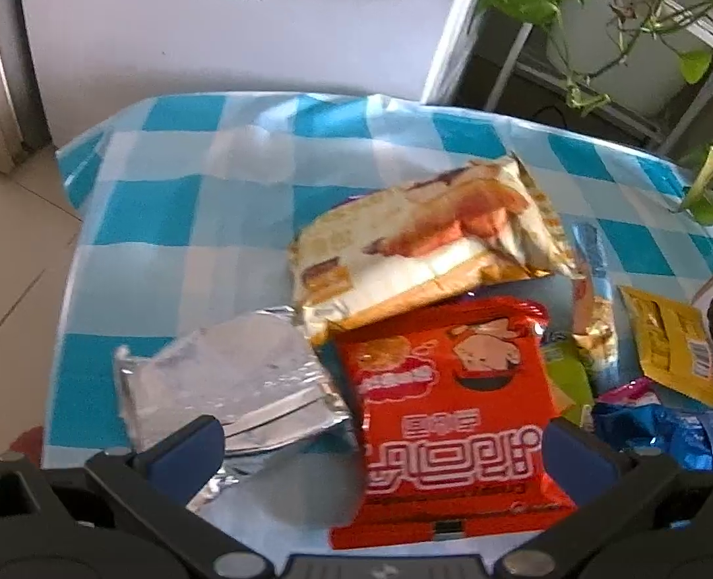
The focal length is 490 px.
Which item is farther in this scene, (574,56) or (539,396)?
(574,56)

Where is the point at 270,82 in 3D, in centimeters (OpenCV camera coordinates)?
(-7.9, -18.6, 41.1)

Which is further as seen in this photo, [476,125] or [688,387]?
[476,125]

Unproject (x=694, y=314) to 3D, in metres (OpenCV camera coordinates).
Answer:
(0.228, 0.015, 0.276)

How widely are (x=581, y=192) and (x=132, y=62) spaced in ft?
1.512

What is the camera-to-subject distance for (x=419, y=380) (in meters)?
0.188

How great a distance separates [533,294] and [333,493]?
131 millimetres

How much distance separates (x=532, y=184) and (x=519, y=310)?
2.37 inches

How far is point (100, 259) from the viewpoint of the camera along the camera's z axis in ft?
0.769

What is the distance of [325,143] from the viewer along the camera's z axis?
0.328 meters

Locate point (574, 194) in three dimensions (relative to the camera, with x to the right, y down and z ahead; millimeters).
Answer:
(170, -75, 354)

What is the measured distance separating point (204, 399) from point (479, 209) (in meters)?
0.125

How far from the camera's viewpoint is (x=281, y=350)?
0.626ft

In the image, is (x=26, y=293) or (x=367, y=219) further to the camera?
(x=26, y=293)

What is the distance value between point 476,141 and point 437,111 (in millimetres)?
43

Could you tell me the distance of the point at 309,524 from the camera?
0.178 m

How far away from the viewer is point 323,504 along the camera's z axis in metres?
0.184

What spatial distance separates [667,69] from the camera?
49.5 cm

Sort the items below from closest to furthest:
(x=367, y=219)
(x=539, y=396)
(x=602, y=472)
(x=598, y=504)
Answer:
(x=598, y=504)
(x=602, y=472)
(x=539, y=396)
(x=367, y=219)

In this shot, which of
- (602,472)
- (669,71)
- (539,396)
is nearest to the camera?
(602,472)

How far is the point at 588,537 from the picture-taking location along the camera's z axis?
6.1cm

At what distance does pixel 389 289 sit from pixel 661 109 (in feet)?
1.914

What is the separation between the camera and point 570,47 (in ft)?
1.804
